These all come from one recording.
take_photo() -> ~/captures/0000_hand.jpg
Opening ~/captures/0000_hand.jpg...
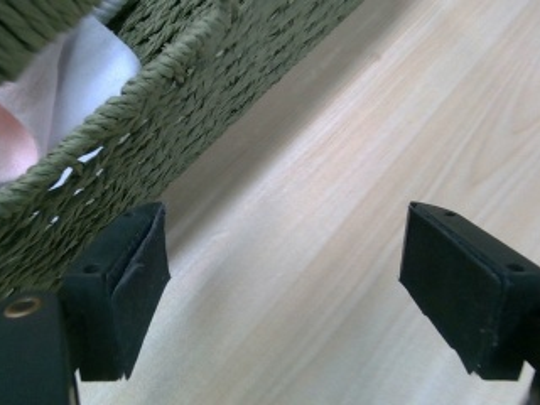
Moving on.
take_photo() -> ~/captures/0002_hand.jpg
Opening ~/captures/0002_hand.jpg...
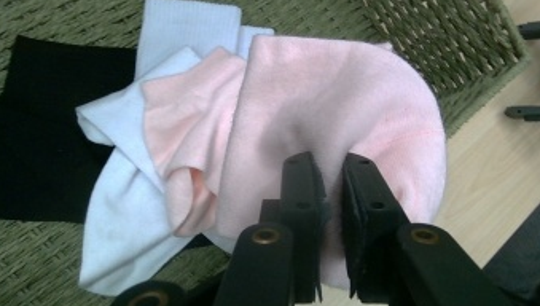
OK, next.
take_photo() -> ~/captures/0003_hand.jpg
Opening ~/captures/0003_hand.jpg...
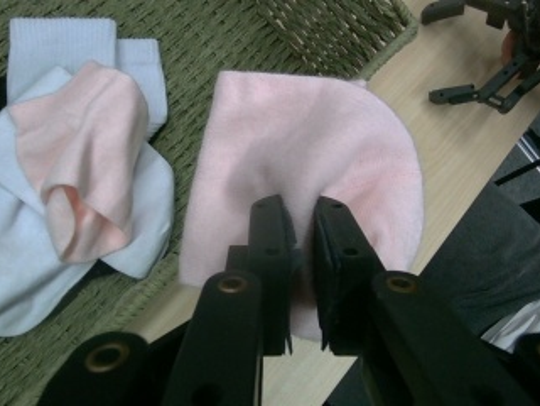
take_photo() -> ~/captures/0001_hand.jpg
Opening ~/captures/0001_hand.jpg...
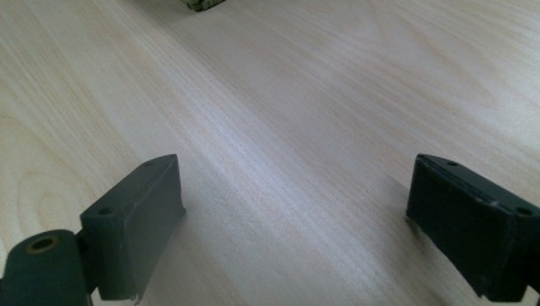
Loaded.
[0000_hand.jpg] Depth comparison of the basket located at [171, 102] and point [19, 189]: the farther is the basket located at [171, 102].
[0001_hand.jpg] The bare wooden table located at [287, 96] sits twelve centimetres from the camera.
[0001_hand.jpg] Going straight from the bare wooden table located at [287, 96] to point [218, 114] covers three centimetres.
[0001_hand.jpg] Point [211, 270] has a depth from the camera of nine centimetres.
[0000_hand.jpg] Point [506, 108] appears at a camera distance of twenty centimetres.
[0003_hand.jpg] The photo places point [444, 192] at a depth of thirty-seven centimetres.
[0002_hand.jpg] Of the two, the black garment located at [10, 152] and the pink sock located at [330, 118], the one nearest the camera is the pink sock.
